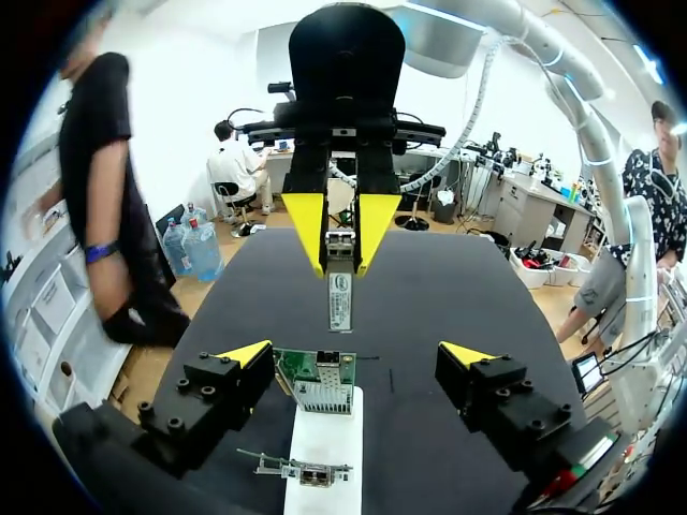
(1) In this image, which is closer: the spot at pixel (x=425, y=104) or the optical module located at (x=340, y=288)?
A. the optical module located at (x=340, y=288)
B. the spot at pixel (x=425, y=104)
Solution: A. the optical module located at (x=340, y=288)
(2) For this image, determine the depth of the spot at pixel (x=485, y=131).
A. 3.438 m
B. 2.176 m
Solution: B. 2.176 m
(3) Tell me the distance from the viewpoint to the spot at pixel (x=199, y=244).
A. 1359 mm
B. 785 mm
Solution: A. 1359 mm
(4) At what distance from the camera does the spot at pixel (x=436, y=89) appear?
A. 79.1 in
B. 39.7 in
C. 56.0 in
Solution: A. 79.1 in
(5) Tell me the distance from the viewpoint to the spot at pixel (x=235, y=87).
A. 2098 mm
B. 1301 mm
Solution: A. 2098 mm
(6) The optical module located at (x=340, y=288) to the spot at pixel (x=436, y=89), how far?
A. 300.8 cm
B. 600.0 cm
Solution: A. 300.8 cm
